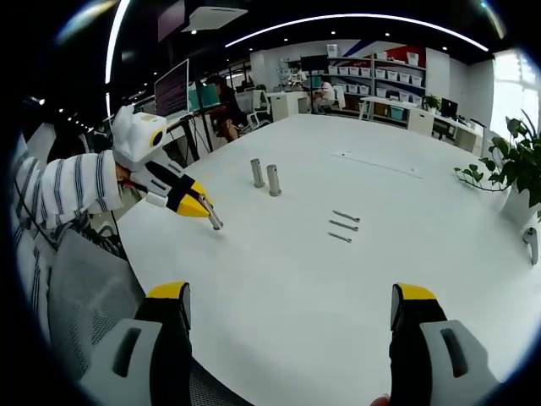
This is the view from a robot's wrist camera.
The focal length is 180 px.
farther from viewpoint the surface at x=347, y=87 vs the surface at x=356, y=225 ... The surface at x=347, y=87
measured depth of the surface at x=225, y=170 ... 50.7 cm
farther of the surface at x=215, y=283 and the surface at x=365, y=192 ... The surface at x=365, y=192
depth to the surface at x=172, y=74 ... 50.8 cm
range to the surface at x=288, y=148 ... 58.4 cm
